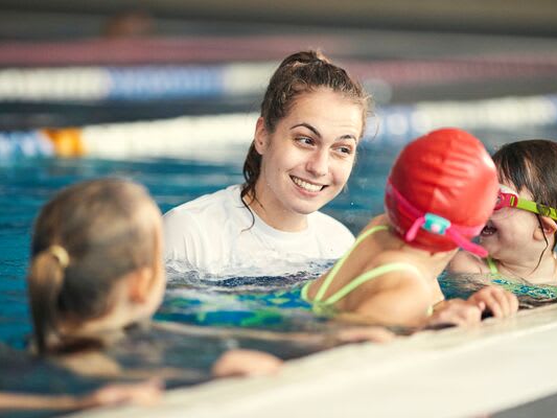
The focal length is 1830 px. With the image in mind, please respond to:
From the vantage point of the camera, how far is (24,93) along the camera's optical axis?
18.0m

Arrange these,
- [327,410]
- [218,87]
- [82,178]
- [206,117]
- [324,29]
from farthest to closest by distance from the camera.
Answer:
[324,29]
[218,87]
[206,117]
[82,178]
[327,410]

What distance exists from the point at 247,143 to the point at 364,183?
3.52m

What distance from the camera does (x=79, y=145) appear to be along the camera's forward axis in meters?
14.0

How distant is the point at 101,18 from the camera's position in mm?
29016

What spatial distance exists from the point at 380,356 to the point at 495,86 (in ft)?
61.2

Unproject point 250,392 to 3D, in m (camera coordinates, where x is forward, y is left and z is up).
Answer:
(3.80, 0.06, -0.38)

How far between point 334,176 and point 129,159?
288 inches

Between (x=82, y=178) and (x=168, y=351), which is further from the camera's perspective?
(x=82, y=178)

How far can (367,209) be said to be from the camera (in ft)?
34.7

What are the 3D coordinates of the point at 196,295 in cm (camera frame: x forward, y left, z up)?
(586, 26, -28)

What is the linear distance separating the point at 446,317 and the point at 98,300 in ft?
3.90

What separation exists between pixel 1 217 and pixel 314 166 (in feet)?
11.0

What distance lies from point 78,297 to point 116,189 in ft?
0.83

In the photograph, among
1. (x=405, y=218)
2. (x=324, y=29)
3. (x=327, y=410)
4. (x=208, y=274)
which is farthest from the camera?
(x=324, y=29)

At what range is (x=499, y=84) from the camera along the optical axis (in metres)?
23.1

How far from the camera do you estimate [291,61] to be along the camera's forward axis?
668 cm

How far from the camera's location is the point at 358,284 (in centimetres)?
486

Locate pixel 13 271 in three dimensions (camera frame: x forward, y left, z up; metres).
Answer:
(6.96, 1.01, -0.24)

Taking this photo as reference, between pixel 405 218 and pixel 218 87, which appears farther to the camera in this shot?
pixel 218 87

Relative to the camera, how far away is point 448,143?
4.76 metres

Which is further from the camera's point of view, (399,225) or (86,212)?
(399,225)

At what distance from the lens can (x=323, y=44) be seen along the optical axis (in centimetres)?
2725
